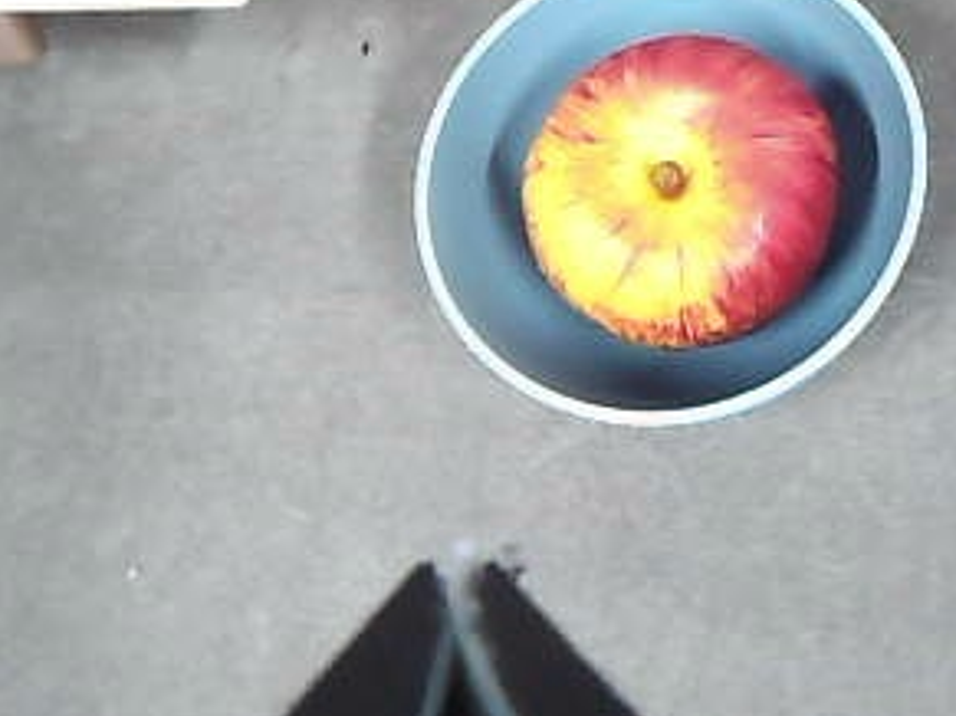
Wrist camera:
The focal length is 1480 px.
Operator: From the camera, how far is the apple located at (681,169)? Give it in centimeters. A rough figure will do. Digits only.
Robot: 34
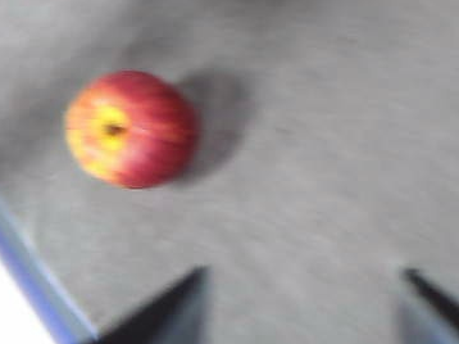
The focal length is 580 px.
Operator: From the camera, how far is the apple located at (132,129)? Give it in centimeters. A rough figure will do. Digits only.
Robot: 34
